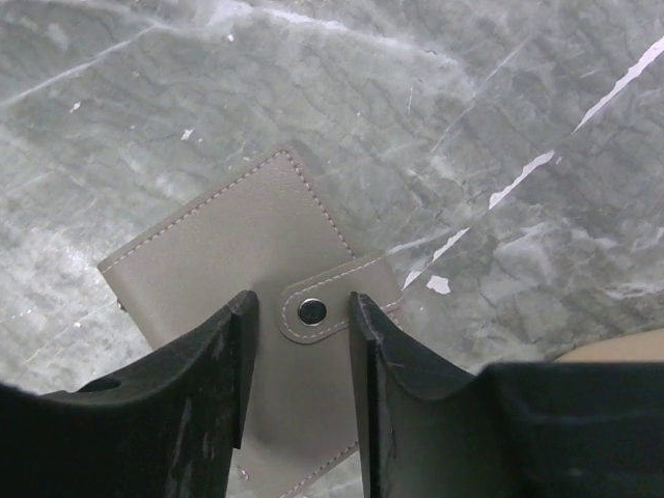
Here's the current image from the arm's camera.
From the lens, pixel (x=297, y=423) is about 16 centimeters away.
Measured in 3D, the distance from pixel (x=255, y=440) to pixel (x=422, y=146) is 12 centimeters.
A string stretched from pixel (x=603, y=86) to pixel (x=362, y=321) would measure 13 centimeters.
The z-distance from the camera to pixel (x=422, y=146) is 16 centimeters.
The real-world distance between pixel (x=366, y=350) and pixel (x=297, y=423) is approximately 8 centimeters.
The camera sees pixel (x=137, y=366) at a depth of 9 centimeters.
Measured from the camera, pixel (x=362, y=321) is 12 centimeters away.
Of pixel (x=366, y=350) and pixel (x=255, y=440), nearest the camera position is pixel (x=366, y=350).
